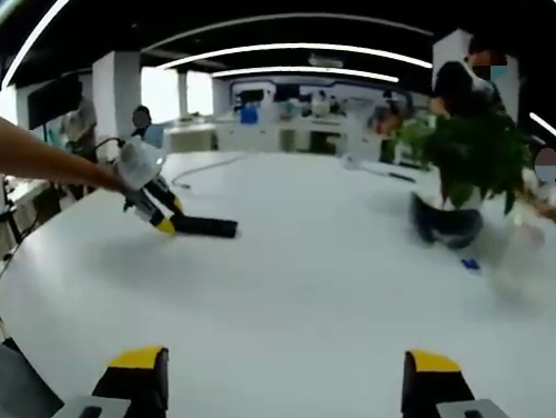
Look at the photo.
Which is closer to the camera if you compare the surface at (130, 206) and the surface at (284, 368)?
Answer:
the surface at (284, 368)
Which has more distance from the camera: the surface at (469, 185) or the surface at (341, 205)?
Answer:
the surface at (341, 205)
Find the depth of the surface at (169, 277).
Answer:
31.9 centimetres
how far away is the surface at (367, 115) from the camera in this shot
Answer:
284.1 centimetres
